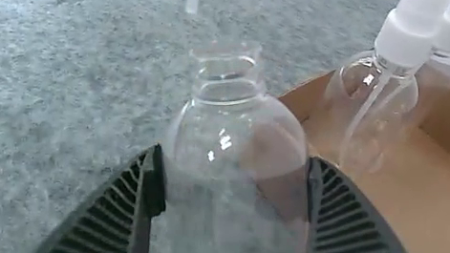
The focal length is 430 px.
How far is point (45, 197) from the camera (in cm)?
22.1
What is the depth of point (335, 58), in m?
0.36
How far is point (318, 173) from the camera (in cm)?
11.7
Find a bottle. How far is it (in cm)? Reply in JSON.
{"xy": [235, 144], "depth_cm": 12.6}
